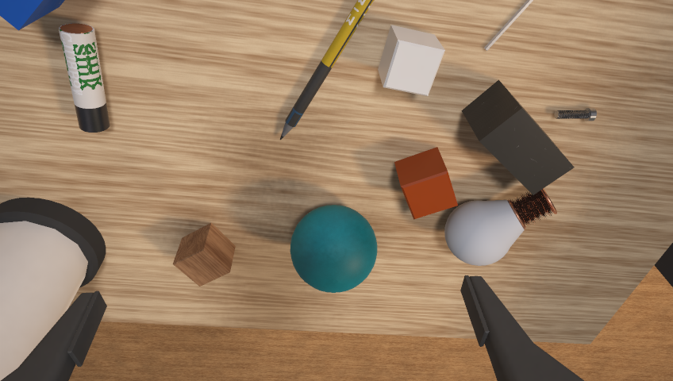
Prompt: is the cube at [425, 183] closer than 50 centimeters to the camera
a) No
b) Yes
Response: b

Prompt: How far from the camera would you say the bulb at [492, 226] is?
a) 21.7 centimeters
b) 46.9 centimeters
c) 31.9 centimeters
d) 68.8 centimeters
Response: c

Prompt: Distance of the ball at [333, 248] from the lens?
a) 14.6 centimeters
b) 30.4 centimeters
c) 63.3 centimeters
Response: b

